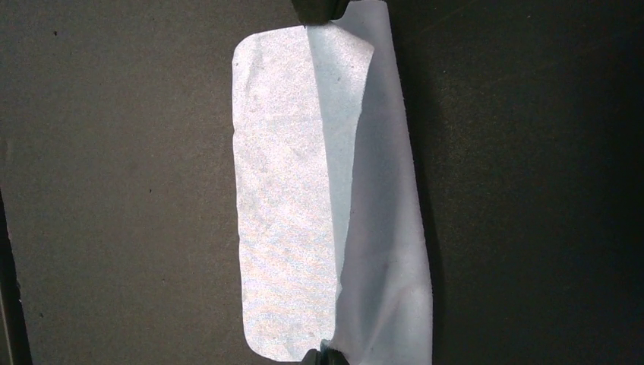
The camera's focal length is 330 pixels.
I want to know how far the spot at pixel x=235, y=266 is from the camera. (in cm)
14.3 cm.
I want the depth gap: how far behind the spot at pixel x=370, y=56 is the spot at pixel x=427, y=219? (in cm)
2.1 cm.
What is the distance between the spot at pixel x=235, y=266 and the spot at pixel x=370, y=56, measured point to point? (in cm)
10.0 cm.
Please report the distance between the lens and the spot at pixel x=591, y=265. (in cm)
11.4 cm.
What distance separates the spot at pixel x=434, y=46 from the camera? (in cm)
12.6 cm.
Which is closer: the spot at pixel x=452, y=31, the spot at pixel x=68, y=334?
The spot at pixel x=452, y=31.
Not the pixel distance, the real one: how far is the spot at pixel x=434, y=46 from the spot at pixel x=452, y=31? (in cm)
0.8 cm.
